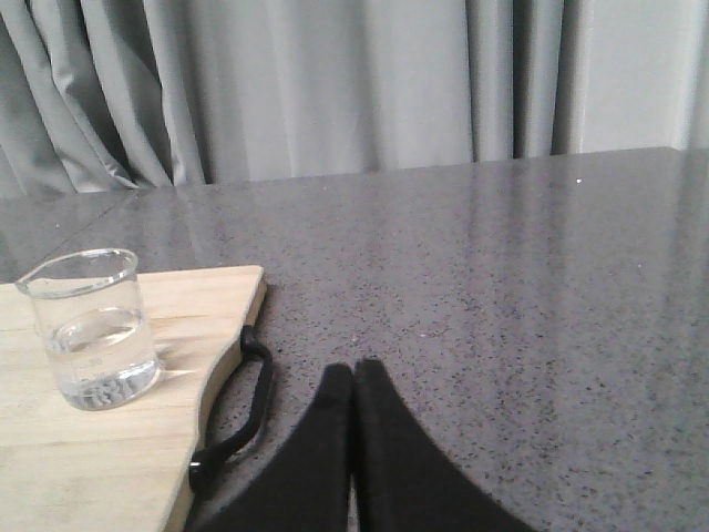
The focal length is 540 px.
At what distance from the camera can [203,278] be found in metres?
0.374

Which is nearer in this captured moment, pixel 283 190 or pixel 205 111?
pixel 283 190

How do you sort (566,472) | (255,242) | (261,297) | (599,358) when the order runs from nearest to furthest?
(566,472), (599,358), (261,297), (255,242)

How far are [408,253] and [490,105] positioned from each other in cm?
31.2

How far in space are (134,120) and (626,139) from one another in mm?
598

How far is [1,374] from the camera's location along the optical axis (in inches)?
11.22

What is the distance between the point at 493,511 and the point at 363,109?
2.116 ft

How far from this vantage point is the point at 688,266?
1.215 feet

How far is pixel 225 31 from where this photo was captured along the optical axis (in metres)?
0.658

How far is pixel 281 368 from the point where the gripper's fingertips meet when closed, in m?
0.187

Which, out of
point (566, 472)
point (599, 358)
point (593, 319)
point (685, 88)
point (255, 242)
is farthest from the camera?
point (685, 88)

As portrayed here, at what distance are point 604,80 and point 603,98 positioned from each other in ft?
0.067

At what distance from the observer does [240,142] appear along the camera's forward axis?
0.706m

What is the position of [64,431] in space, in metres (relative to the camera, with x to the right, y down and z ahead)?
(-0.127, 0.076, 0.236)

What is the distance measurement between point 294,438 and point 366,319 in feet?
0.843

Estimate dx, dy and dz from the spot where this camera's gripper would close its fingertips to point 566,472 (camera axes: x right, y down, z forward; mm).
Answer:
(81, 54, 98)

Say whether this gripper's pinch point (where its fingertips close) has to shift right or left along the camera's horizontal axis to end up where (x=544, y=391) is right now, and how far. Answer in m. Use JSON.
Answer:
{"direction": "right", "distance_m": 0.088}

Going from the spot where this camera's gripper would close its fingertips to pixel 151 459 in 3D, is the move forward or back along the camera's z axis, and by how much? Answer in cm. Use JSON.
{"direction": "forward", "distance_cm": 9.7}

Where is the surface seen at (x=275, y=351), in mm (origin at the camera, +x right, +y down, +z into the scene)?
(-48, 56, 313)

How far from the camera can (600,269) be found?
0.376 meters

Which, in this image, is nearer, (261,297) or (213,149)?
(261,297)

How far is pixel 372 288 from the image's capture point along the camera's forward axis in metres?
0.378

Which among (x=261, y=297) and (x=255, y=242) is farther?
(x=255, y=242)

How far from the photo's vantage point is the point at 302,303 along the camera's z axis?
368 mm

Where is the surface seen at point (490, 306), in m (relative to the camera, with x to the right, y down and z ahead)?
(0.083, 0.033, 0.341)

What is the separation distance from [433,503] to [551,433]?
7.50 inches

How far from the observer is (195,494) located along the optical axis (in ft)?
0.707
